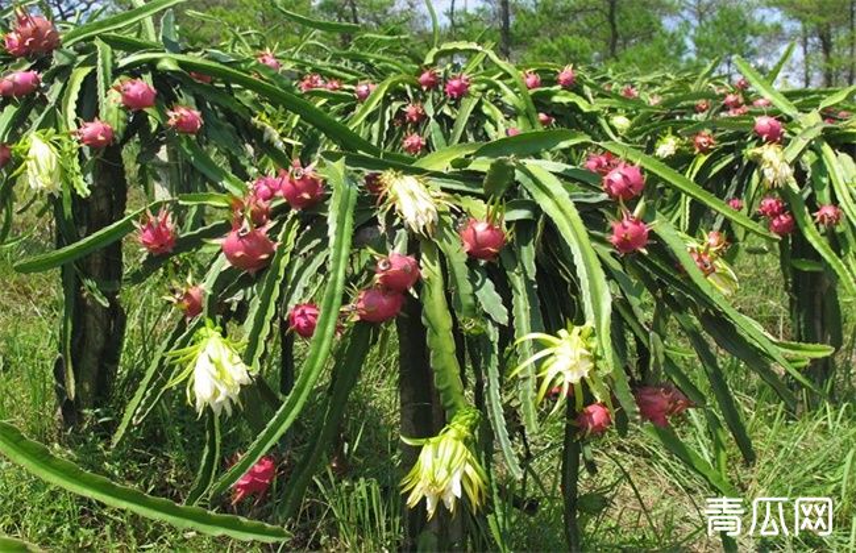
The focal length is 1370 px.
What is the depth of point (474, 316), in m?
2.707
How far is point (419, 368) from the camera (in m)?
3.029
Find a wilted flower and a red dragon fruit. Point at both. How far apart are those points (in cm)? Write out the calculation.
Wilted flower: pixel (447, 468), depth ≈ 246.8 cm
Red dragon fruit: pixel (660, 403), depth ≈ 272.2 cm
Difference in the image plane ≈ 43.8 cm
Depth difference = 272.2 - 246.8 = 25.4 cm
Total distance = √(difference in the image plane² + depth difference²) = √(43.8² + 25.4²) = 50.6 cm
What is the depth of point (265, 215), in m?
2.851
